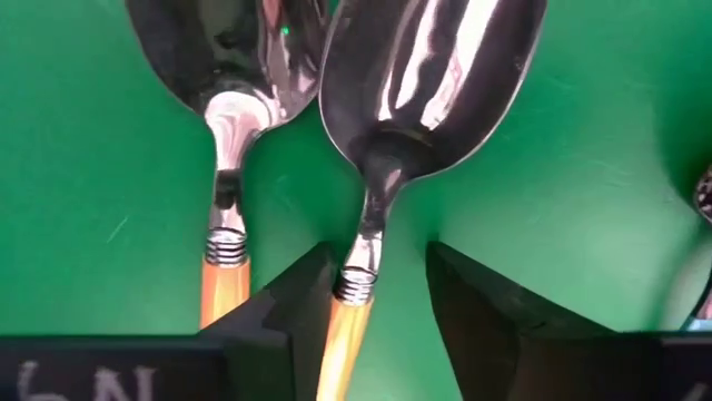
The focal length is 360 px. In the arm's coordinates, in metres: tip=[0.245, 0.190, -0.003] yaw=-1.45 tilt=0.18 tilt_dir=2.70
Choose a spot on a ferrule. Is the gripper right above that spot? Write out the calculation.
Ferrule: pixel (356, 283)
Going straight down, the gripper lands at: (389, 259)
Gap right in the image ~ -0.008 m
Gap up in the image ~ 0.000 m
Image right, in the arm's axes = (cos(yaw), sin(yaw)) = (cos(-1.45), sin(-1.45)) = (0.121, -0.993)
Image up, in the arm's axes = (-sin(yaw), cos(yaw)) = (0.993, 0.121)
Move = gap right * image right + gap up * image up = -0.008 * (0.121, -0.993) + 0.000 * (0.993, 0.121) = (-0.001, 0.008) m
New position = tip + move = (0.245, 0.190) + (-0.001, 0.008) = (0.244, 0.198) m
Length of the move = sqrt((-0.001)**2 + 0.008**2) = 0.008 m
Lined up (within 0.02 m)? 0.008 < 0.02, so yes
